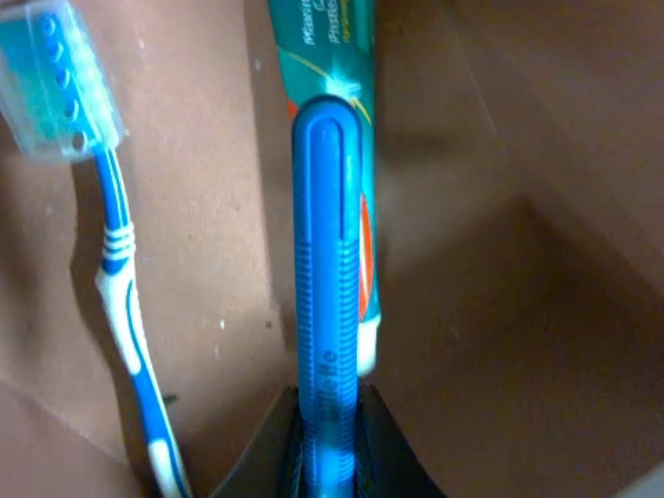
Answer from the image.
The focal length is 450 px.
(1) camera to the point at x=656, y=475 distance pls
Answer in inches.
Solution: 5 in.
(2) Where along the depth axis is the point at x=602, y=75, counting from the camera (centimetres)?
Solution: 10 cm.
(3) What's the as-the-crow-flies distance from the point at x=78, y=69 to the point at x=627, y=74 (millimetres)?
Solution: 127 mm.
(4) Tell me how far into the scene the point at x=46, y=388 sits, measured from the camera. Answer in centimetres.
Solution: 15 cm.
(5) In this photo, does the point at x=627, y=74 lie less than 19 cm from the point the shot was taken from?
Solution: Yes.
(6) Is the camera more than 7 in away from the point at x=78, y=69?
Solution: No.
